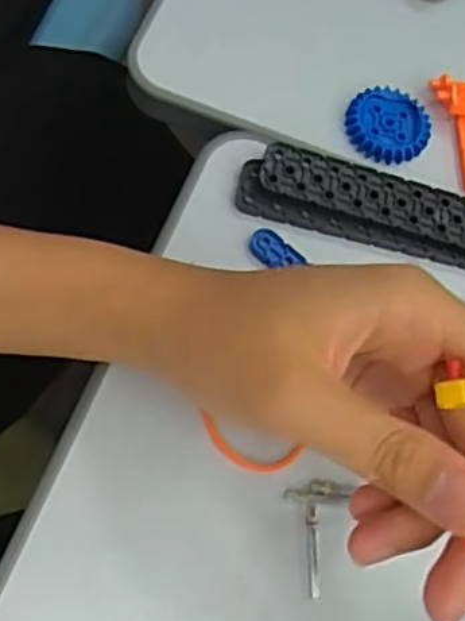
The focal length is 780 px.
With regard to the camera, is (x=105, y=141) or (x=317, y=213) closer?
(x=317, y=213)

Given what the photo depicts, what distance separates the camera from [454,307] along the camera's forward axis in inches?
8.90

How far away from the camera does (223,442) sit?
30.4cm

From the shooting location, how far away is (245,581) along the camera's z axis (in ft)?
0.954

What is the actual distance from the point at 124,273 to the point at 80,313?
20 millimetres

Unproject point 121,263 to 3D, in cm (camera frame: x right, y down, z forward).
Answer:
(-3.9, -1.7, 27.3)

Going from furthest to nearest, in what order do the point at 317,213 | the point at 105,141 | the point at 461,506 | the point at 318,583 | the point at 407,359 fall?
1. the point at 105,141
2. the point at 317,213
3. the point at 318,583
4. the point at 407,359
5. the point at 461,506

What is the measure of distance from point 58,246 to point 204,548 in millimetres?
121

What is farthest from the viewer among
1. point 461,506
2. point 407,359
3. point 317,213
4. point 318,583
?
point 317,213

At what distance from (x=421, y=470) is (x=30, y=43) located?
0.503 metres

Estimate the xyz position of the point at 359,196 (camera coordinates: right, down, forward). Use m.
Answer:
(0.055, -0.050, 0.333)

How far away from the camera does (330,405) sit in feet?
0.718

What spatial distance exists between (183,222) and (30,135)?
1.037 ft

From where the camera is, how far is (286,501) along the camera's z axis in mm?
301

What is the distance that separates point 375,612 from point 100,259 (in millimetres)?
159

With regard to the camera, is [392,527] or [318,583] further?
[318,583]

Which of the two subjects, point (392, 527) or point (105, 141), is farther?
point (105, 141)

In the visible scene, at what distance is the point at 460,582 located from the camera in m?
0.219

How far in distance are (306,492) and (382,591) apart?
43 millimetres

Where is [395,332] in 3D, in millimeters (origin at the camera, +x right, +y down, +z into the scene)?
(48, 6, 230)

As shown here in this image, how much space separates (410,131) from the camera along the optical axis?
0.358 m

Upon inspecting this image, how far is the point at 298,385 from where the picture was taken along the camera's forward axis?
0.219m

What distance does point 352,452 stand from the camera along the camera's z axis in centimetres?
22.2
